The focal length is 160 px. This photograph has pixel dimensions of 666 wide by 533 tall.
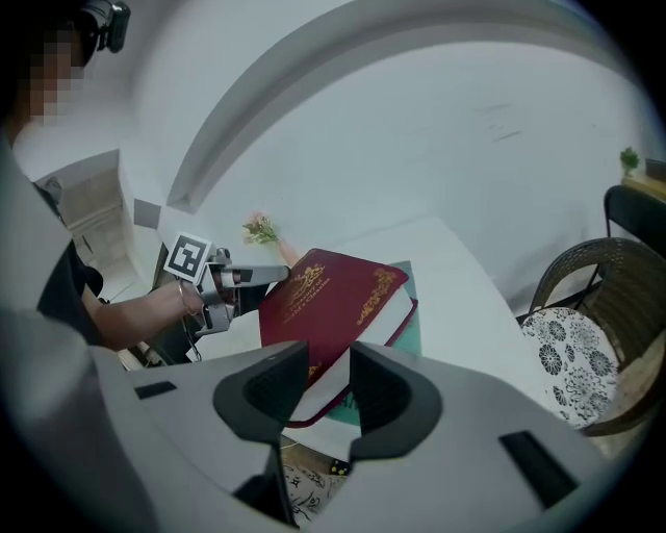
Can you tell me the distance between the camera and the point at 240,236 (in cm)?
87.0

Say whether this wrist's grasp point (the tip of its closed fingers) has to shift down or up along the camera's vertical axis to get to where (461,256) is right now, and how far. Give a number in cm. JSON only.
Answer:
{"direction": "up", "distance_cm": 6.3}

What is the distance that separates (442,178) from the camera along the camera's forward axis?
1.400 ft

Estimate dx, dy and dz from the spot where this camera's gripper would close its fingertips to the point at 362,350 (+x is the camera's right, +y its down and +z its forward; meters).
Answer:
(0.027, 0.002, -0.017)

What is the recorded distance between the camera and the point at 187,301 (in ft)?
0.64

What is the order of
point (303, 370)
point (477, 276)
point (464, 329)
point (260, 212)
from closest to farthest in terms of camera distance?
1. point (303, 370)
2. point (464, 329)
3. point (477, 276)
4. point (260, 212)

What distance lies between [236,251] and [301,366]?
1060mm

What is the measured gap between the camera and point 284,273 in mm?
239

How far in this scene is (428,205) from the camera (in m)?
0.49

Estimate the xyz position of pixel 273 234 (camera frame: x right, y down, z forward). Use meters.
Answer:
(-0.259, -0.120, 0.676)

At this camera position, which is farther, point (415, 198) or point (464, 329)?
point (415, 198)

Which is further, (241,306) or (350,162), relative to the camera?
(350,162)

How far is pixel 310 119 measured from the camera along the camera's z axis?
45.5 cm

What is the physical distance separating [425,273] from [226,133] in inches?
38.97

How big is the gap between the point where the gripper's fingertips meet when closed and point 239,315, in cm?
23.1

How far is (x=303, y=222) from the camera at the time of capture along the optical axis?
689 mm

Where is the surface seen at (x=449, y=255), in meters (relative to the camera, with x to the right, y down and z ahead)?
(0.261, -0.013, 0.299)

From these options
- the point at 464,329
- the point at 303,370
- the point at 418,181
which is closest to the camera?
the point at 303,370

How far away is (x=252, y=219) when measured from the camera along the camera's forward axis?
1.990 ft

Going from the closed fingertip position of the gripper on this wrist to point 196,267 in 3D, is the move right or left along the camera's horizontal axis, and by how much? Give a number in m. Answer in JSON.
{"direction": "left", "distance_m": 0.183}

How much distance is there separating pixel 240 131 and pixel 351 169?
0.55 metres

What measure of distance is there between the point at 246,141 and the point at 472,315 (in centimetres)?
94.4

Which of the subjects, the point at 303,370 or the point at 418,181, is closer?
the point at 303,370

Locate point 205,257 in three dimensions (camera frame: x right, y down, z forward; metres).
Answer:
(-0.178, -0.005, 0.188)

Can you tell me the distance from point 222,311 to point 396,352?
24.5 centimetres

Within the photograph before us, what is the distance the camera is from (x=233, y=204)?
2.507 feet

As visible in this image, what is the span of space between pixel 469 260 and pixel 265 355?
1.206 ft
